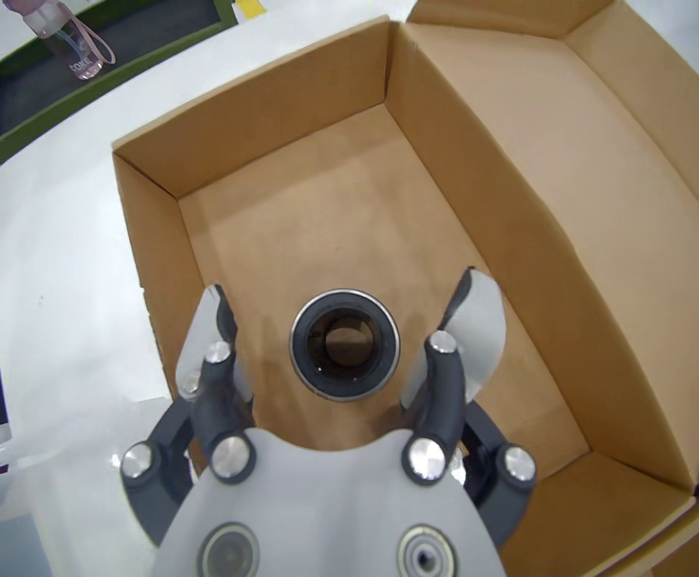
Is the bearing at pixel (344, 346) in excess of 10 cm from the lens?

yes

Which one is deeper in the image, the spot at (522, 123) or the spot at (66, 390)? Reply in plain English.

The spot at (66, 390), I'd say.

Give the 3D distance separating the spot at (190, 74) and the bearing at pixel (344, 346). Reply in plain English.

Close to 32.0 cm.

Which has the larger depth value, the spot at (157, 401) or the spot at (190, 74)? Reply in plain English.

The spot at (190, 74) is more distant.

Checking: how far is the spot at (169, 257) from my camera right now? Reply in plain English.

It's roughly 17.7 cm from the lens.

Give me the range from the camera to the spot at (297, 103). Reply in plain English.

19.5 cm.

